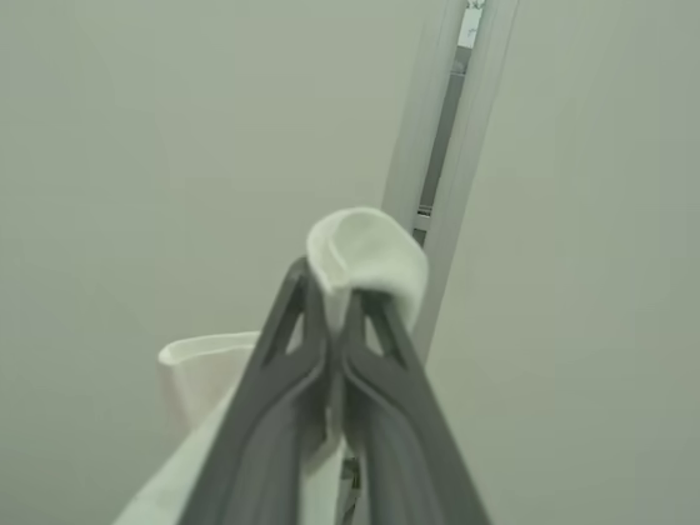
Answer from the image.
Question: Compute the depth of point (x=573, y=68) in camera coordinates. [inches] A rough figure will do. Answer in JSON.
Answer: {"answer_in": 18}

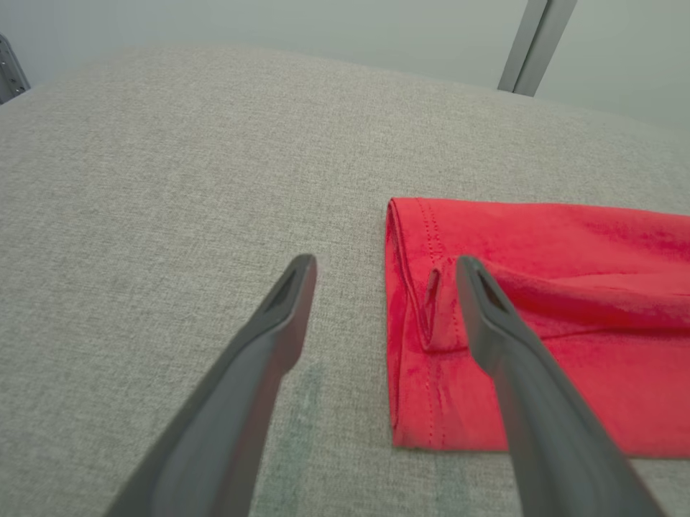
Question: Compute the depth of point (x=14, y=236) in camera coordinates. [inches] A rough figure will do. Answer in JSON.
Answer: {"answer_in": 7}

